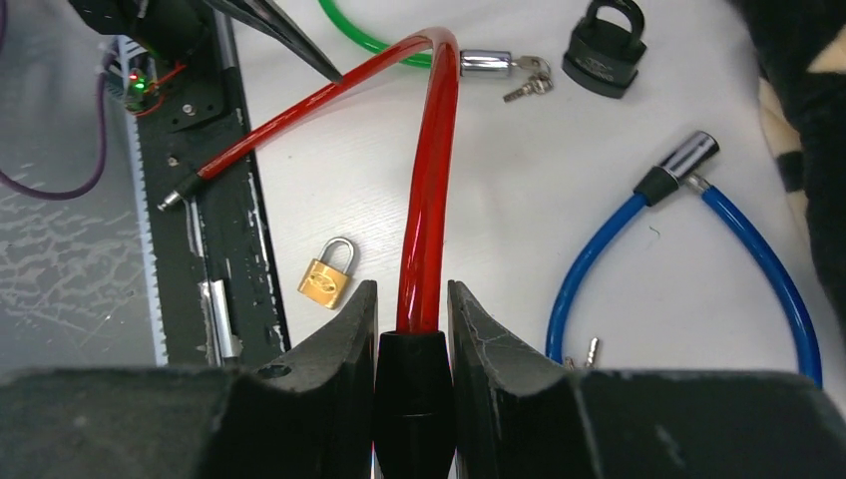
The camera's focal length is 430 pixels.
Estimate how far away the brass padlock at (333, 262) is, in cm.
36.1
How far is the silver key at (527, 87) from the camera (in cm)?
35.3
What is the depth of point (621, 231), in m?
0.33
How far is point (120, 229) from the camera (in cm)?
42.2
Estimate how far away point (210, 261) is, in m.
0.40
